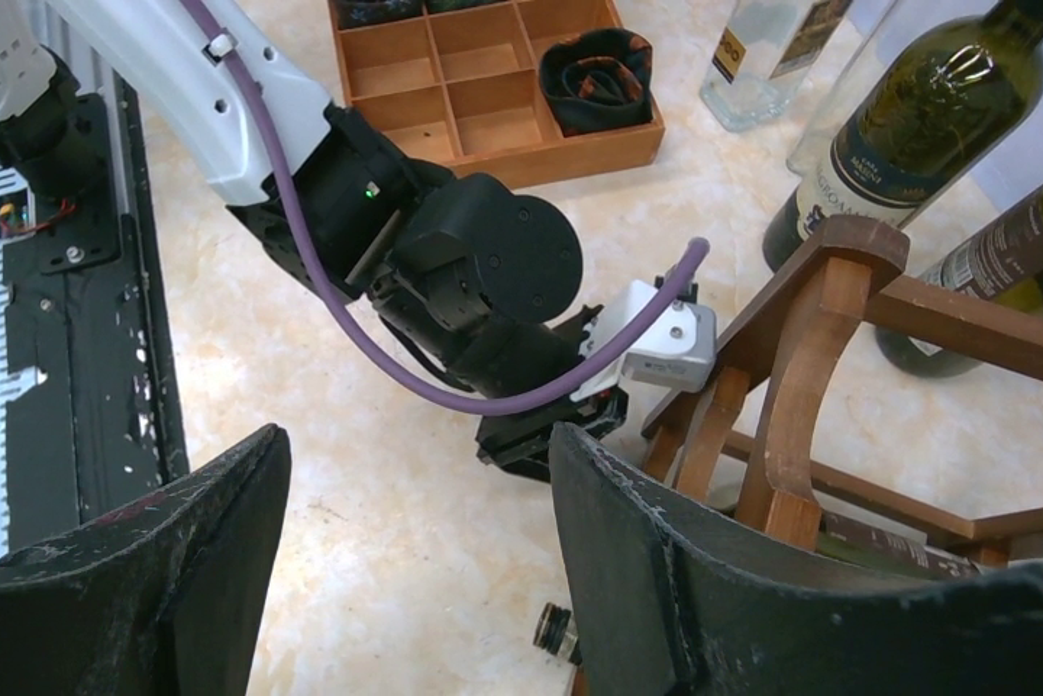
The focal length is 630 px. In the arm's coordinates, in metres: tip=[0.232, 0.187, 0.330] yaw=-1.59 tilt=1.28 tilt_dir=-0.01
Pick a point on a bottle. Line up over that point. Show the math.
Bottle: pixel (953, 94)
Going straight down, the gripper lands at: (436, 563)
Gap right in the picture ~ 0.288 m
Gap up in the picture ~ 0.226 m
Picture right, in the arm's axes = (cos(yaw), sin(yaw)) = (cos(-1.59), sin(-1.59)) = (-0.019, -1.000)
Picture up, in the arm's axes = (-sin(yaw), cos(yaw)) = (1.000, -0.019)
Move = gap right * picture right + gap up * picture up = 0.288 * (-0.019, -1.000) + 0.226 * (1.000, -0.019) = (0.221, -0.292) m
Target = tip + move = (0.232, 0.187) + (0.221, -0.292) = (0.453, -0.105) m
Distance to move = sqrt(0.221**2 + (-0.292)**2) = 0.366 m
Already lined up (within 0.02 m)? 0.366 >= 0.02, so no
